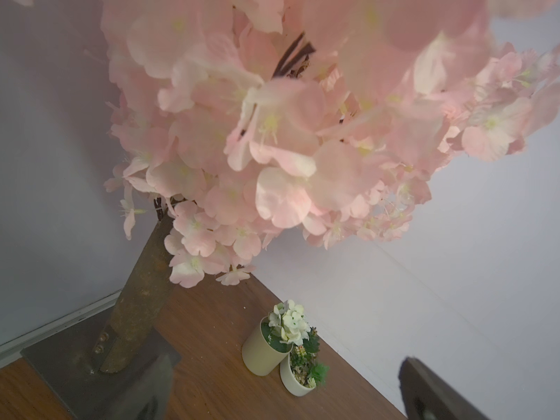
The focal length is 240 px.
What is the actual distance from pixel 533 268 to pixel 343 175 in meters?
0.712

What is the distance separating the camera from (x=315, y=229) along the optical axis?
0.308 ft

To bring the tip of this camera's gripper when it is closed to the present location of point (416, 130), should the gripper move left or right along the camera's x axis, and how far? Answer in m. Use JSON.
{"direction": "right", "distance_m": 0.043}

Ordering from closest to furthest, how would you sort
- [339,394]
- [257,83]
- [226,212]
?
[257,83] → [226,212] → [339,394]

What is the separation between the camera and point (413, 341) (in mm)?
607

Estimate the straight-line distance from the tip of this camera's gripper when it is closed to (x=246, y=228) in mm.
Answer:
108

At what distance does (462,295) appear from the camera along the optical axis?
567 millimetres

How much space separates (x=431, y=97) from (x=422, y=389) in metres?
0.089

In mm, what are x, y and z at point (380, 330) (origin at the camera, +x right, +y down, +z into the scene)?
(278, 312, 628)

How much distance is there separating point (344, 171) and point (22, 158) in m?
0.289

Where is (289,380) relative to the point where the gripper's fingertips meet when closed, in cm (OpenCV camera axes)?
(1.8, 26.7, 36.4)

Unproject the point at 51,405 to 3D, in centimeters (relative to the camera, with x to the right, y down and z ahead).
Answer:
(-27.1, 21.6, 26.7)

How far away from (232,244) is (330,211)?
0.362ft

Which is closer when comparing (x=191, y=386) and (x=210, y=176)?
(x=210, y=176)

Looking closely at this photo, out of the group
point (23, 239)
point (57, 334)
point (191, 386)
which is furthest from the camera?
point (191, 386)

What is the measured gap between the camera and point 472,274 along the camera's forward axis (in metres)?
0.556

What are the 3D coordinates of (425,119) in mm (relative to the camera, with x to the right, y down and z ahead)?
(45, -26, 74)

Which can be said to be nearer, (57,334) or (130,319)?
(130,319)

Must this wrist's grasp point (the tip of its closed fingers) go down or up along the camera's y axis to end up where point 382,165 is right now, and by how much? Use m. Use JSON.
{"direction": "up", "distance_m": 0.071}

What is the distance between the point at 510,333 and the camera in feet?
1.781

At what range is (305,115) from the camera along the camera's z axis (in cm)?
7.4

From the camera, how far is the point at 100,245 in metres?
0.347

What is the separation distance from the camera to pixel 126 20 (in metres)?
0.099

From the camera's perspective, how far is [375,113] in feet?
0.248

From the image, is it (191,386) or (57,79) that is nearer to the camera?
(57,79)

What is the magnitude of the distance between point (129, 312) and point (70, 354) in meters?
0.132

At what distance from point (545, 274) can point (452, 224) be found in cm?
21.3
